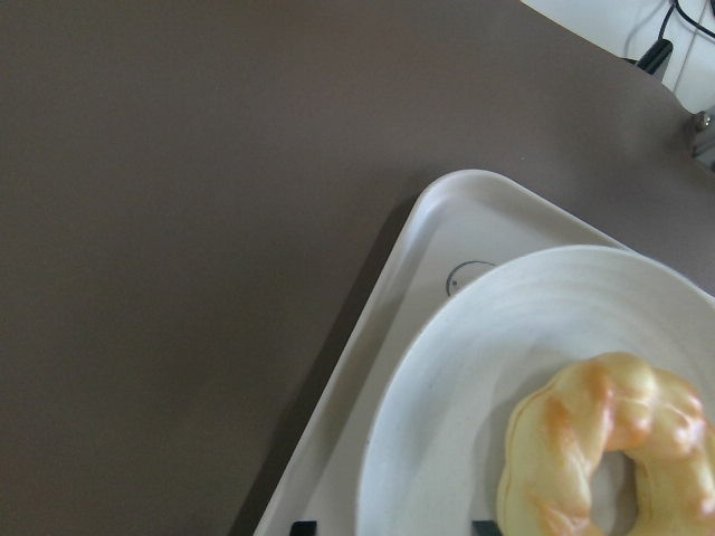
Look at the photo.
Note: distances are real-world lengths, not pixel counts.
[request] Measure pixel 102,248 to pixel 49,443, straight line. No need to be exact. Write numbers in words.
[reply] Three inches.
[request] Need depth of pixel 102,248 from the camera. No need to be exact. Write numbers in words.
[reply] Eight inches.
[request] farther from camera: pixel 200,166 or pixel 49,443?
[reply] Pixel 200,166.
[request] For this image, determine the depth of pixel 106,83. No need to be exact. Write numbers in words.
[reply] Nine inches.
